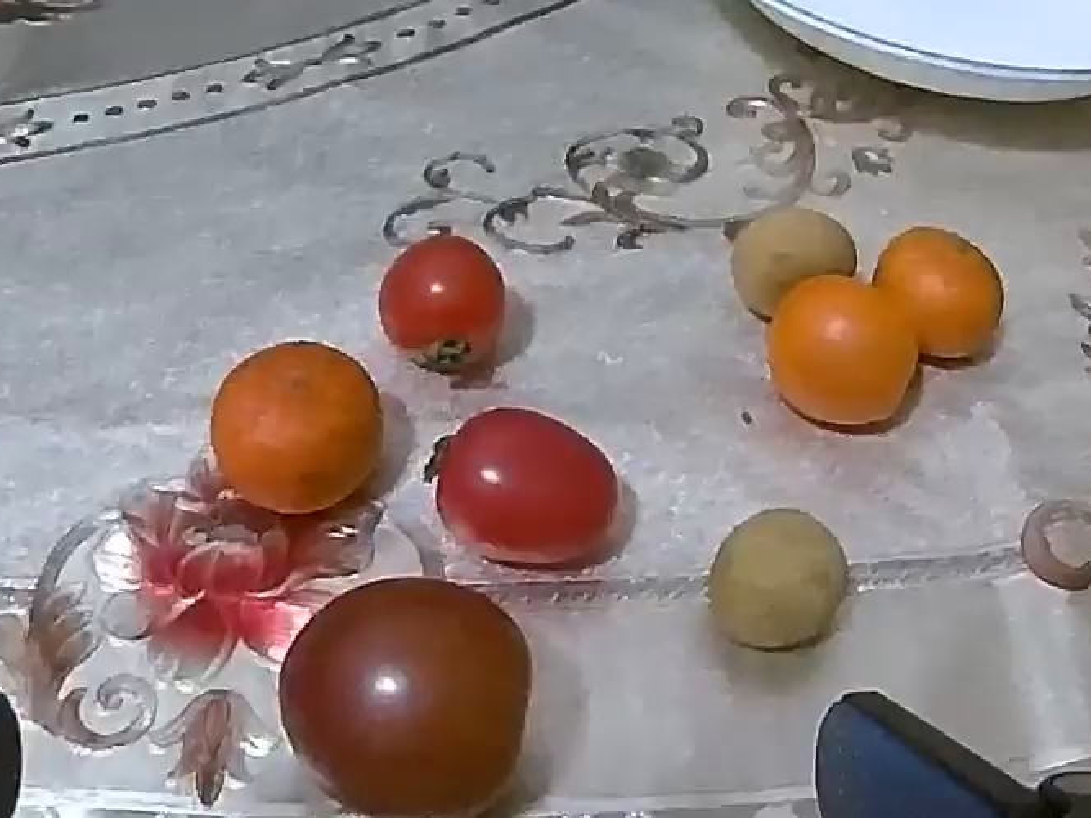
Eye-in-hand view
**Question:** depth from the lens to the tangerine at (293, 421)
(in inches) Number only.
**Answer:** 9.2

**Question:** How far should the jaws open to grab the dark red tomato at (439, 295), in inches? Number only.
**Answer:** 1.1

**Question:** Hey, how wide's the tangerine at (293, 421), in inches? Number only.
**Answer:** 1.3

